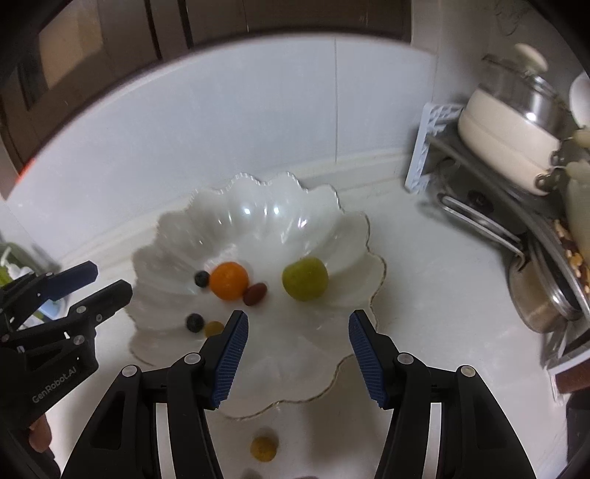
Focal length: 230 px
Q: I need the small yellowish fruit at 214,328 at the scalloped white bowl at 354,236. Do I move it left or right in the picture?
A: Right
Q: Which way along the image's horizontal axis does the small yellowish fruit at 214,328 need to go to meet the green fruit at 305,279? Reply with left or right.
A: Right
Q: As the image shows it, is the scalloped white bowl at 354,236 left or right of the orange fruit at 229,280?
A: Right
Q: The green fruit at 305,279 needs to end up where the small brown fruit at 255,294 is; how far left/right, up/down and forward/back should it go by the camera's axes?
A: 2.1 inches to the left, 0.8 inches down, 0.9 inches forward
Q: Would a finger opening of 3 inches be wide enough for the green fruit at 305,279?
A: Yes
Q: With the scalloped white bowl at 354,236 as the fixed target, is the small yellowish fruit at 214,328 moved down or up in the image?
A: Up
